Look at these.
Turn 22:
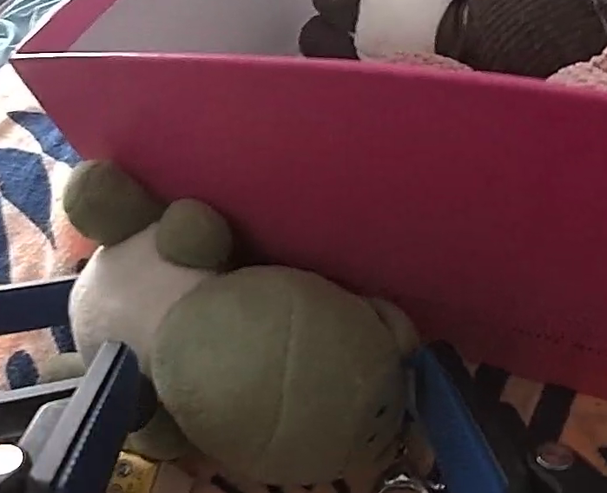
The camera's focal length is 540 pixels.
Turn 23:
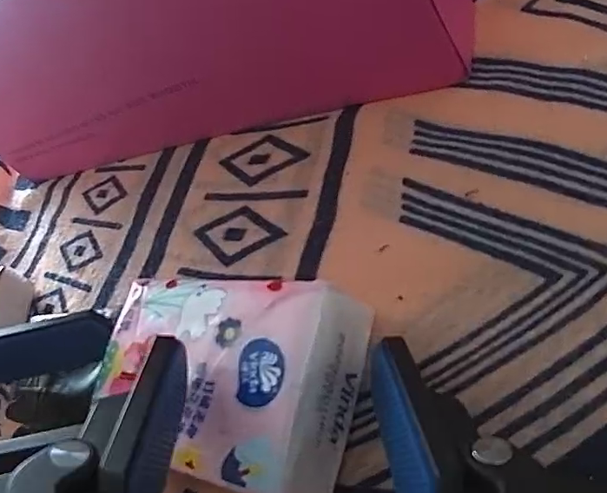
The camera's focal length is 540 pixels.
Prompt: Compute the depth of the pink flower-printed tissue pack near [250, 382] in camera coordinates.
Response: around 0.119 m

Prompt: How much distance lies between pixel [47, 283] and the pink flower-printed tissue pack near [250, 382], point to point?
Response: around 0.174 m

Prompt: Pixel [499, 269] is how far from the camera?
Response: around 0.127 m

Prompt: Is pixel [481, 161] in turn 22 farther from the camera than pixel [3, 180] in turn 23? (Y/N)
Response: N

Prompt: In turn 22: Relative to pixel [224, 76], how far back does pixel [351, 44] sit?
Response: around 0.118 m

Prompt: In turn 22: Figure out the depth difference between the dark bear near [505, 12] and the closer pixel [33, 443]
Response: around 0.070 m

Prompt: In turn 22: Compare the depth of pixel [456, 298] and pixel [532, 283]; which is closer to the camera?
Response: pixel [532, 283]

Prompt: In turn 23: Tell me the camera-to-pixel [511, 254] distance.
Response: around 0.127 m

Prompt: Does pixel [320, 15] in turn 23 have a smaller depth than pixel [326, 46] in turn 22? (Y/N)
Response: Y

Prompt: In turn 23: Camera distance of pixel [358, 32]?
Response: around 0.154 m

